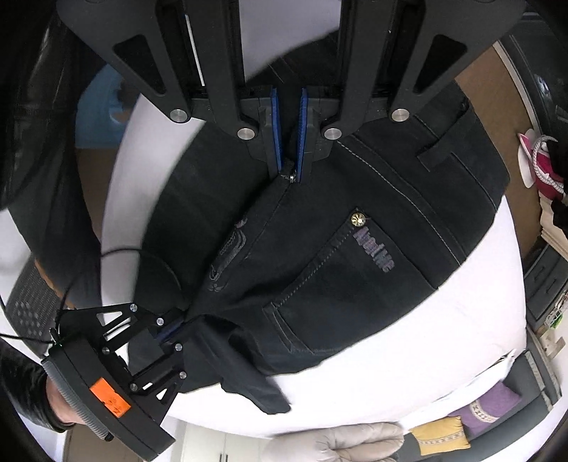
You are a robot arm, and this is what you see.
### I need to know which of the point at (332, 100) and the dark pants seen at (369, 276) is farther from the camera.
Probably the dark pants seen at (369, 276).

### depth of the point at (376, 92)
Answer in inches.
Estimated at 2.4 inches.

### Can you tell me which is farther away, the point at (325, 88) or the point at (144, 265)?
The point at (144, 265), by depth.

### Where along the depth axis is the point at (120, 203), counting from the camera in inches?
The point at (120, 203) sits about 7.3 inches away.

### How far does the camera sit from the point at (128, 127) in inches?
5.8 inches.

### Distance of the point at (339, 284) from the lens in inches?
The point at (339, 284) sits about 6.1 inches away.

